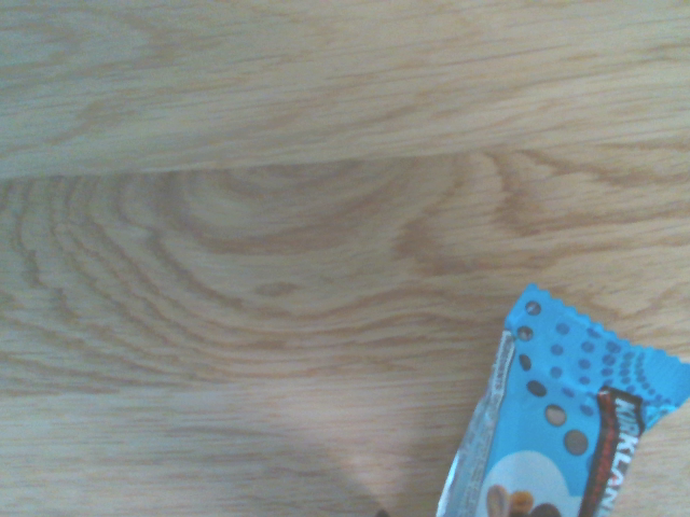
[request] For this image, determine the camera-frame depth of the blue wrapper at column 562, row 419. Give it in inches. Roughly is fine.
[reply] 5 in
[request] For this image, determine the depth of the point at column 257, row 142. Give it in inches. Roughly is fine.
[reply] 6 in
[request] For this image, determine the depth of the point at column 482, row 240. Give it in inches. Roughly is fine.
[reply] 6 in
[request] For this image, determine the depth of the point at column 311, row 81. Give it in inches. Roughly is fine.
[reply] 6 in
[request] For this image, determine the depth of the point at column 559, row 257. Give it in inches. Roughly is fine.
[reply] 6 in
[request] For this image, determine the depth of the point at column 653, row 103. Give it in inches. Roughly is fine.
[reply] 6 in
